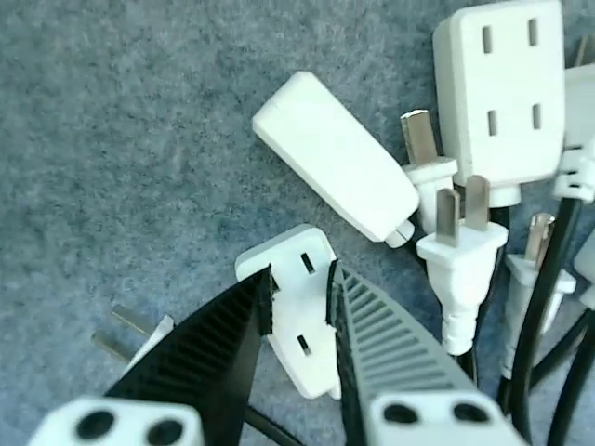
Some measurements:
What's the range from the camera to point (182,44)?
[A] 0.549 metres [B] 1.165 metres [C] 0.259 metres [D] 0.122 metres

[D]

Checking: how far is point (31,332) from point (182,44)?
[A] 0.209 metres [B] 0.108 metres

[B]

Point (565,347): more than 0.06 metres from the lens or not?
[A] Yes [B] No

[A]

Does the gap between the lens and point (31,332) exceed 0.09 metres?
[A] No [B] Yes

[B]

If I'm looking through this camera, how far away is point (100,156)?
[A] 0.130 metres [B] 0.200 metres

[A]

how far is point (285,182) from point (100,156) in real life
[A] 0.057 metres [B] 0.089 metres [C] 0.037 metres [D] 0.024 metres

[A]

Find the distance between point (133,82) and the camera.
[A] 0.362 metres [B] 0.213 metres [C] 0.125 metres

[C]

